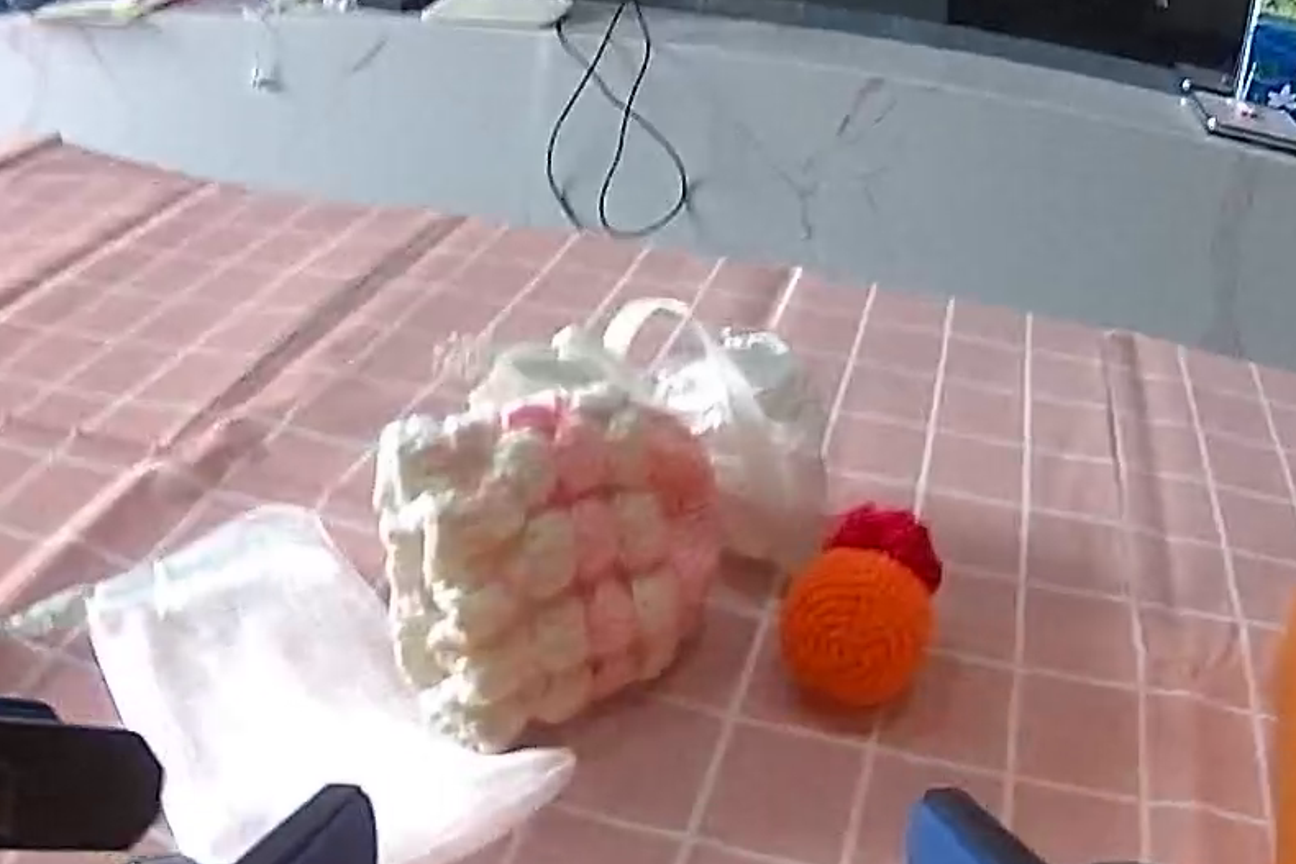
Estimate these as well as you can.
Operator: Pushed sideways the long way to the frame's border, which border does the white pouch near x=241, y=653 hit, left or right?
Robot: right
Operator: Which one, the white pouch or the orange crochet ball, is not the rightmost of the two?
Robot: the white pouch
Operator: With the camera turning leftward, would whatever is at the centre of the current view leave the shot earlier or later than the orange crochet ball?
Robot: later
